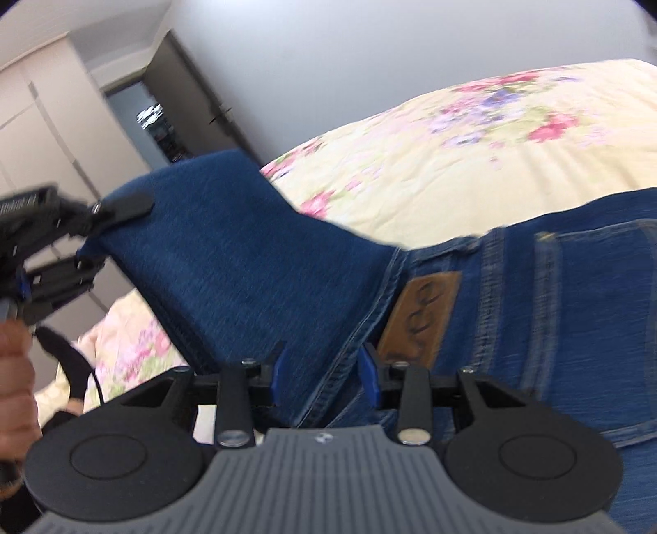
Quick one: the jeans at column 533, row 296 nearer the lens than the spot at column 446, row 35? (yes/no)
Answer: yes
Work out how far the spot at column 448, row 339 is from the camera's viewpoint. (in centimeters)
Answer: Estimated at 17.1 centimeters.
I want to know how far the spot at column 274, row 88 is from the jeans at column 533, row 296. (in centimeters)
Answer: It's about 241.9 centimeters.
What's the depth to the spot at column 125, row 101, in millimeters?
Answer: Around 2413 millimeters.
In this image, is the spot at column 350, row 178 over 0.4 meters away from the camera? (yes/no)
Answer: yes
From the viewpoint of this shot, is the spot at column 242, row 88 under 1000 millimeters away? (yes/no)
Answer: no
